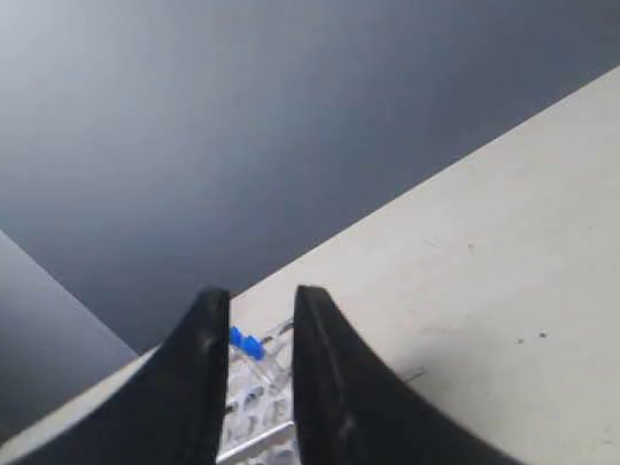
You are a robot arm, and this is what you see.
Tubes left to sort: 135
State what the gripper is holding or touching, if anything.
The dark fingers are around a clear tube-like item with a blue end, though it isn't clear whether they are touching it.

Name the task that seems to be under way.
Handling a tube at a rack

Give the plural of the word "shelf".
Shelves

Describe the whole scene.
Two dark, blurry gripper fingers reach up from the bottom of a tilted view. Between them is a clear tube-like item with a blue end, by a pale rack with holes. A pale, lightly marked table surface stretches to the right, with a plain grey-blue background above.

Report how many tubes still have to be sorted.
135 tubes

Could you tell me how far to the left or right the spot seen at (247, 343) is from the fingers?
1 cm to the left

